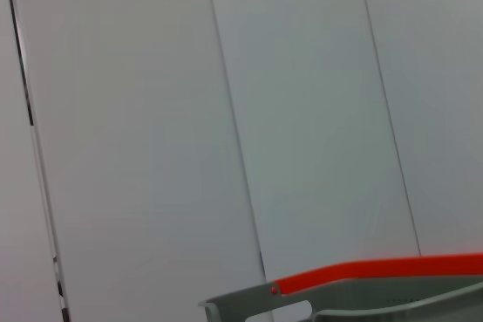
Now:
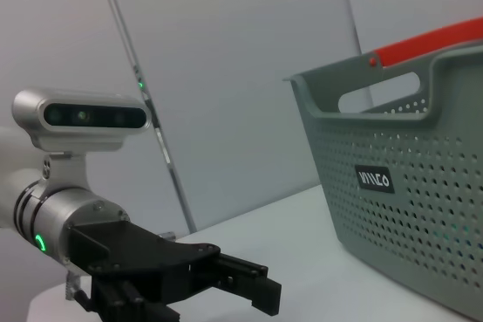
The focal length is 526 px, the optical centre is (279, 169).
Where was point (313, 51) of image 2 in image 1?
[223, 269]
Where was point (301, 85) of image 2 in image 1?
[213, 312]
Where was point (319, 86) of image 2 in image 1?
[228, 309]
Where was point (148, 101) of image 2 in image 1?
[64, 309]
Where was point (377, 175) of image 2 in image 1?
out of view
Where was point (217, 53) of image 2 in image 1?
[137, 267]
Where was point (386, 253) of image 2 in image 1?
out of view
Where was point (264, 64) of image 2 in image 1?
[179, 278]
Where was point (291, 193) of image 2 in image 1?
out of view
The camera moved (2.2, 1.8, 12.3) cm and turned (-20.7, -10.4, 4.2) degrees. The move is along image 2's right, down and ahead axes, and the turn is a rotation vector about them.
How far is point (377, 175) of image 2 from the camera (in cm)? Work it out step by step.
In image 1: out of view, so can't triangulate
Estimated depth ≈ 41.6 cm
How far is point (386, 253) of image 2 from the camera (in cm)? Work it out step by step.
In image 1: out of view, so can't triangulate
Estimated depth ≈ 44.8 cm
